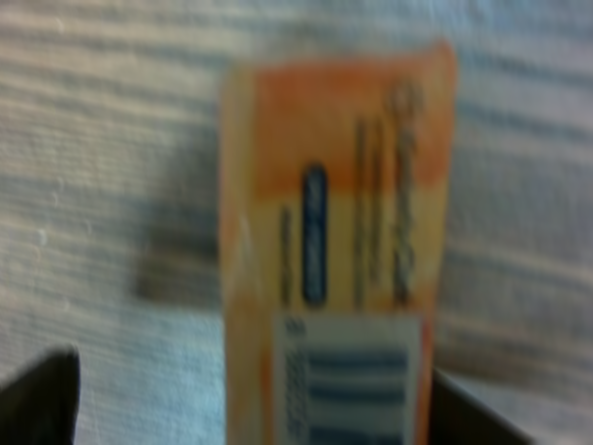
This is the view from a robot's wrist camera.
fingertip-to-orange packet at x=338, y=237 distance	58 millimeters
